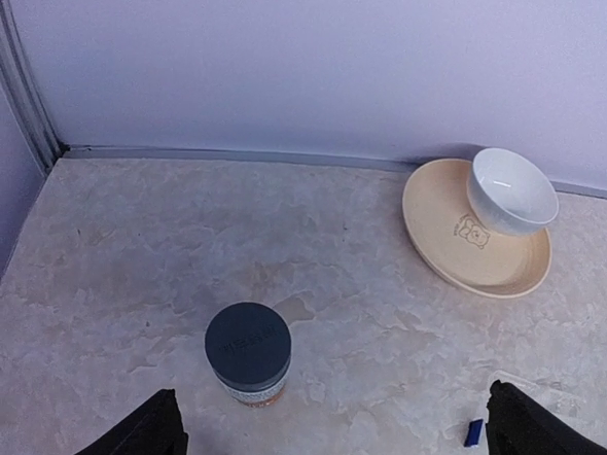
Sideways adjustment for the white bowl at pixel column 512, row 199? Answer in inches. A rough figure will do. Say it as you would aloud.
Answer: right: nine inches
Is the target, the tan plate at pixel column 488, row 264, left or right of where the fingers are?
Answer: right
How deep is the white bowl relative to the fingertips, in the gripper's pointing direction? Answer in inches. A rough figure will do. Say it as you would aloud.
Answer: thirteen inches
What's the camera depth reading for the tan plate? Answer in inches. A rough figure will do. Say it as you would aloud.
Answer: fifteen inches
